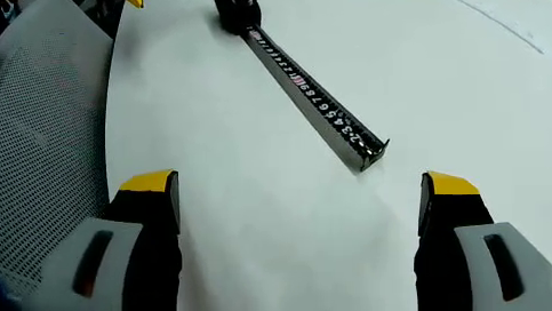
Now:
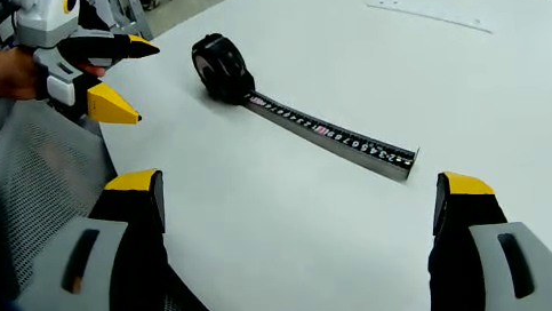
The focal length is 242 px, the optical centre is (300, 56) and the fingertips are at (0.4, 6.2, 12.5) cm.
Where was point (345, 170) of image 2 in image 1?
[304, 134]
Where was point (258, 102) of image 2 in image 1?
[256, 36]
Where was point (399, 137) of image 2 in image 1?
[380, 121]
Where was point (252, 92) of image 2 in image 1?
[255, 25]
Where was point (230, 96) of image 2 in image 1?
[230, 23]
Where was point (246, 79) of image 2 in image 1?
[252, 11]
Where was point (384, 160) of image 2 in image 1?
[344, 138]
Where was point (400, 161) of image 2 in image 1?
[362, 146]
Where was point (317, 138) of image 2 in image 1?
[290, 87]
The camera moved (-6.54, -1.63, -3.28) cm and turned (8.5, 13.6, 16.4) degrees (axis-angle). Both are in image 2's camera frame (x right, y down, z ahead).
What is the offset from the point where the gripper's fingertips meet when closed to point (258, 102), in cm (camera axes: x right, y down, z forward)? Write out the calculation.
In image 1: (256, 36)
Lens distortion: small
With the camera's turn undone = (256, 36) rotated by (-8.5, -13.6, -16.4) degrees = (194, 94)
Shift in x = 194 - 258 = -64 px
Pixels from centre = 194 - 300 = -106 px
Depth = (focal length · move right - pixels from centre · move ahead) / shift = (242 · (-6.54) - (-106) · (-3.28)) / (-64) = (-1582.68 - 347.68) / (-64) = -1930.36 / (-64) = 30.2 cm
Right of the camera ≈ -5.3 cm
Down from the camera ≈ 5.9 cm
From the fingertips = (right, down, depth) - fingertips = (-5.3, 5.9, 30.2) - (0.4, 6.2, 12.5) = (-5.7, -0.3, 17.7) cm
Would closing now pinch that exact spot? no
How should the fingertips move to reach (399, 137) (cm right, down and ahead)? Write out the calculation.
In image 1: (380, 121)
Lens distortion: too large to triangulate
Estimated depth ≈ 23.3 cm
Right of the camera ≈ 10.6 cm
Down from the camera ≈ 8.7 cm
From the fingertips = (right, down, depth) - fingertips = (10.6, 8.7, 23.3) - (0.4, 6.2, 12.5) = (10.2, 2.5, 10.8) cm
Would closing now pinch that exact spot? no
